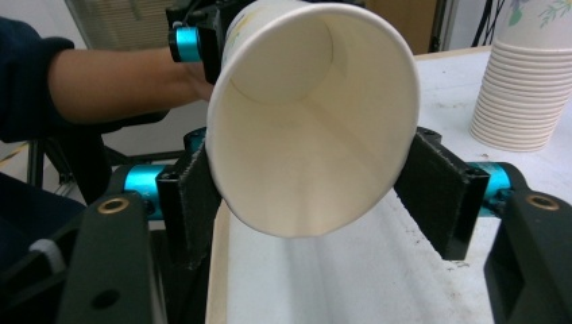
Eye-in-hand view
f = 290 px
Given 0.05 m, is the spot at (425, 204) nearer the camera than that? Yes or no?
no
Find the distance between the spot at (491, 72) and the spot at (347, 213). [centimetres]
approx. 27.9 cm
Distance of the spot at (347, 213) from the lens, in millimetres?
approx. 105 mm
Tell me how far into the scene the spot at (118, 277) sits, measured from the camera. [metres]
approx. 0.051 m
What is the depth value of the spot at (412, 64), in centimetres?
approx. 8.4 cm
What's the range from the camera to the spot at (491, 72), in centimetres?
approx. 28.7 cm
